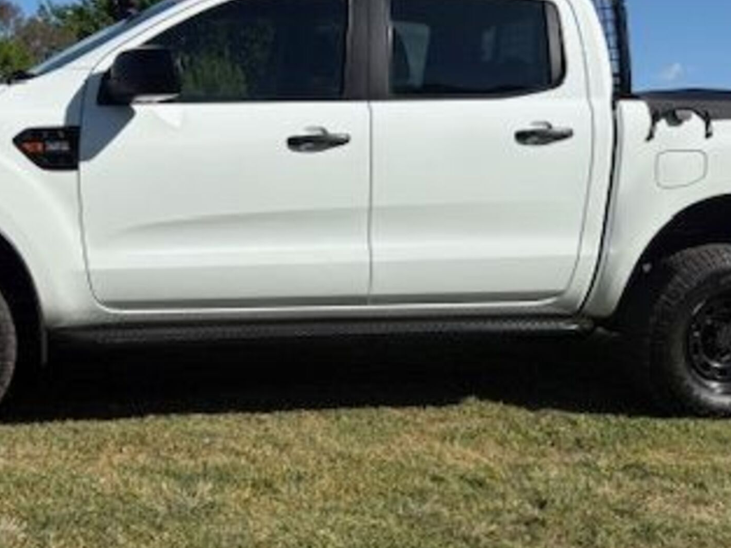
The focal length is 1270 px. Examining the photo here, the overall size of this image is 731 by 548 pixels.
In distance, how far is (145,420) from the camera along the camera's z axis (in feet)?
16.9

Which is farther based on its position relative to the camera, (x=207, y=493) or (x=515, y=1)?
(x=515, y=1)

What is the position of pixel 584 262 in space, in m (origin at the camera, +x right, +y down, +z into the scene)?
(0.92, -0.05, 5.42)

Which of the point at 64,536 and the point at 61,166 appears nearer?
the point at 64,536

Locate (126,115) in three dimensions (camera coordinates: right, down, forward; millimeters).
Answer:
(-915, -606, 4827)

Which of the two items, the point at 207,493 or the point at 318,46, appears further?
the point at 318,46

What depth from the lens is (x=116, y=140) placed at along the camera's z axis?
4.82 m

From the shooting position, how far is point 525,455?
488 centimetres

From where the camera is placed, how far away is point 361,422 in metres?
5.27

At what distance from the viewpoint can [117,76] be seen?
15.5 feet

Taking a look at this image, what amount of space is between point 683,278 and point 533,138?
0.90 meters

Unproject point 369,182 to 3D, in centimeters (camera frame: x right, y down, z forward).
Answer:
(2, -37, 507)

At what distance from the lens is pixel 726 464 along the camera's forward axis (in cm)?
484

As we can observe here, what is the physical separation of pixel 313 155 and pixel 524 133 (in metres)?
0.89

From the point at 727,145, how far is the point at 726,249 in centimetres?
45

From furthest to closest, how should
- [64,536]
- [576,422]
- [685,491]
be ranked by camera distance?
[576,422], [685,491], [64,536]

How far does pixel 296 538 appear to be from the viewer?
381cm

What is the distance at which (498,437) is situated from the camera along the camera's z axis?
5.12 metres

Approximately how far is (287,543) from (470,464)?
3.66ft

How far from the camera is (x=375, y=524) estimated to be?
156 inches

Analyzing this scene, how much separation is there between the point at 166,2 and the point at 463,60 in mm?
1273

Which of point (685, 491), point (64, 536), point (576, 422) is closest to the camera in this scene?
point (64, 536)

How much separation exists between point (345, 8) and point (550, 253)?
133 centimetres
